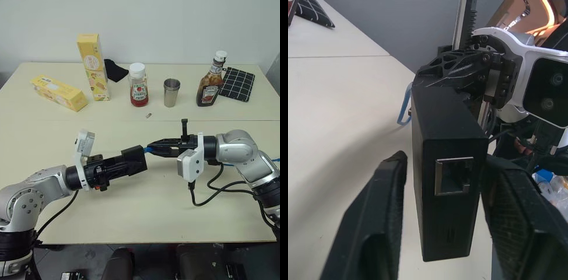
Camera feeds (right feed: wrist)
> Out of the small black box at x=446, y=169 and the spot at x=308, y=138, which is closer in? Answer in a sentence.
Between the small black box at x=446, y=169 and the spot at x=308, y=138, the one more in the foreground is the small black box at x=446, y=169.
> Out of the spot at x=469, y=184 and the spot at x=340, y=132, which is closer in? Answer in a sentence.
Between the spot at x=469, y=184 and the spot at x=340, y=132, the one more in the foreground is the spot at x=469, y=184.
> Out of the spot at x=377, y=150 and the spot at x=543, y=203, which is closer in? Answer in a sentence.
Between the spot at x=377, y=150 and the spot at x=543, y=203, the one more in the foreground is the spot at x=543, y=203.
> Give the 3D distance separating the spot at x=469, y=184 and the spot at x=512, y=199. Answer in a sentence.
The 3D distance between the spot at x=469, y=184 and the spot at x=512, y=199 comes to 18 mm.
